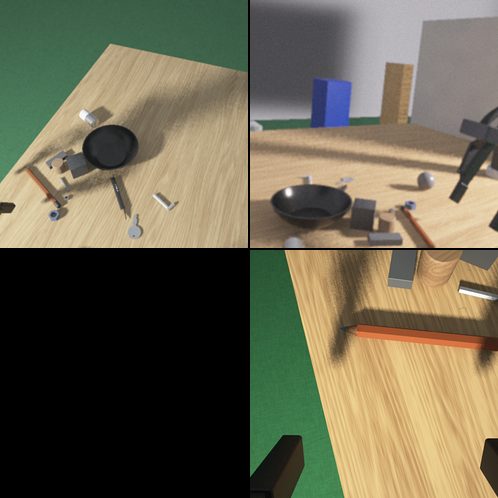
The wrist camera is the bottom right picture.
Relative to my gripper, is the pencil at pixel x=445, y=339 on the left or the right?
right
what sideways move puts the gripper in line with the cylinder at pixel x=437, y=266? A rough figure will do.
3 centimetres to the right
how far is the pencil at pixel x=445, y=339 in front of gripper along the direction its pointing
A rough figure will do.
6 centimetres
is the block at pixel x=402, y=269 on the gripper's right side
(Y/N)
Y
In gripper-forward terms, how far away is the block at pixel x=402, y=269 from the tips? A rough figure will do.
9 centimetres
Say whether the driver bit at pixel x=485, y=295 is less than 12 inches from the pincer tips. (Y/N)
Y
